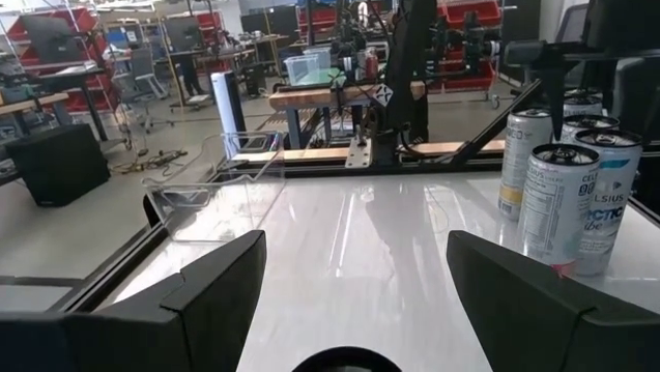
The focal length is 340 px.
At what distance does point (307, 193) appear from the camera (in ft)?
2.188

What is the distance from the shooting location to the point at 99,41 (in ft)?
12.771

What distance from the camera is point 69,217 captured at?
291.3 cm

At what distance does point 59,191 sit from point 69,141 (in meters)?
0.487

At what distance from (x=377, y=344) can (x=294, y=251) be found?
7.87 inches

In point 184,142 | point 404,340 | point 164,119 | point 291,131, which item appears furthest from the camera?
point 164,119

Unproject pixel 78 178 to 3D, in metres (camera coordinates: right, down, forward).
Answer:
(-2.456, -0.071, 3.258)

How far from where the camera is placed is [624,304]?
2.44 inches

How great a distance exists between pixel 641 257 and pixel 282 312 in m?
0.438

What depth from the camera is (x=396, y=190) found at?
63.3cm

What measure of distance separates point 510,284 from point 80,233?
325.7 centimetres

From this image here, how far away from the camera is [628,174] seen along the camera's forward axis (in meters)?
0.328

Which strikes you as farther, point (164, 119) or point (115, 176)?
point (164, 119)

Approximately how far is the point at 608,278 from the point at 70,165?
3985 mm

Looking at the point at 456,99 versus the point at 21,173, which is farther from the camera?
the point at 456,99

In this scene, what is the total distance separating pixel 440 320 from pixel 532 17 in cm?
445.5

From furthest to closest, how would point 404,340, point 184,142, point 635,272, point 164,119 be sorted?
point 164,119 > point 184,142 > point 635,272 > point 404,340

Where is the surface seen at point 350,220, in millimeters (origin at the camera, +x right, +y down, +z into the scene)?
(34, 56, 555)

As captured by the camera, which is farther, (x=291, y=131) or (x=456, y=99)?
(x=456, y=99)

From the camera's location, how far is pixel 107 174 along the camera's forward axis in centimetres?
355.4

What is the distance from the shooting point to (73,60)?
3.657 metres

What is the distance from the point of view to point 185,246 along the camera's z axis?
540mm

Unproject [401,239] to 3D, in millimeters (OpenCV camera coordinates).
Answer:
(105, 79, 491)
